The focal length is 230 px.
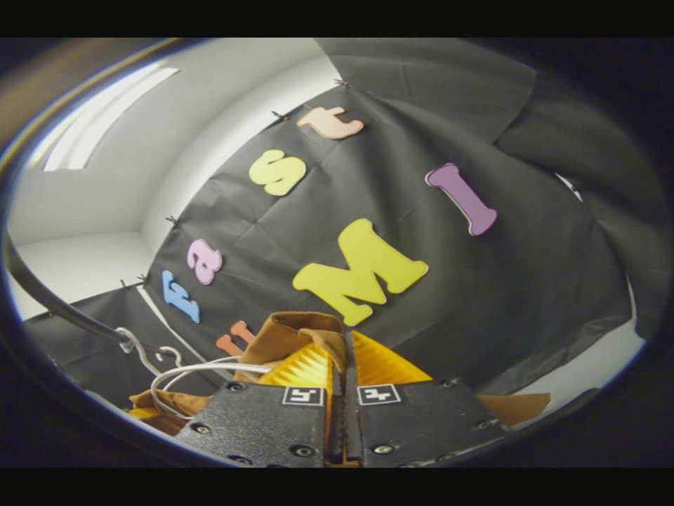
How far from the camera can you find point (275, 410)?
2.31 inches

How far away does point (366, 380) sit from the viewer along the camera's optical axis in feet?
0.285

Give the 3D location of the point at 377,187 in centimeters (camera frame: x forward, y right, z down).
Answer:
(75.1, 13.7, -25.2)

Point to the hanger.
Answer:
(139, 353)

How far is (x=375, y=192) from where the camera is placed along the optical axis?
752mm

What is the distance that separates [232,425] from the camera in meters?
0.047

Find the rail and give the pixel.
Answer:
[63, 309]

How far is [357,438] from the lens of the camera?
0.049 m

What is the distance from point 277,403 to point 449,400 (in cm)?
6.3

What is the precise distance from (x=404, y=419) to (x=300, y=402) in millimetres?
37

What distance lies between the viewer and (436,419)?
51 millimetres

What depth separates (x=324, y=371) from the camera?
3.72 inches

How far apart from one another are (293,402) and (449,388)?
6.0cm

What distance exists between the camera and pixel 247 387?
71mm

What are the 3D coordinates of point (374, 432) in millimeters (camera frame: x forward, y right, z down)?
(48, 12, 60)
